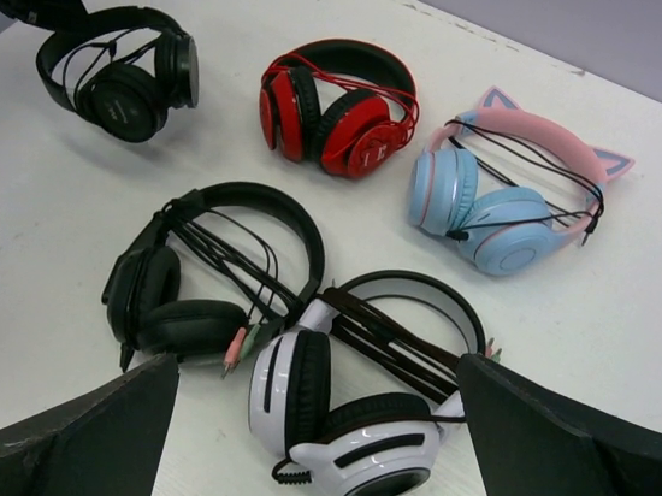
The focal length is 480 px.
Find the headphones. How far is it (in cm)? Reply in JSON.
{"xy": [349, 139], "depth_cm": 44.2}
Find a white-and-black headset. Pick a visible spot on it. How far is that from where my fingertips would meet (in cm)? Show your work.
Where the fingertips would meet: pixel (316, 362), depth ≈ 14.9 cm
White-and-black headset: pixel (366, 452), depth ≈ 30.6 cm
Ahead = object depth - fingertip depth = 30.6 - 14.9 = 15.7 cm
Right of the fingertips ≈ 3.0 cm
Down from the fingertips ≈ 8.3 cm
Straight-line distance = √(ahead² + right² + down²) = √(15.7² + 3.0² + 8.3²) = 18.0 cm
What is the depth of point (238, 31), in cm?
60.5
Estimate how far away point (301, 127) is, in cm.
45.4
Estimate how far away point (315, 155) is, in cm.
46.7
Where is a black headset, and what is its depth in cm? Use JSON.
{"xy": [154, 323], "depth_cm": 36.7}
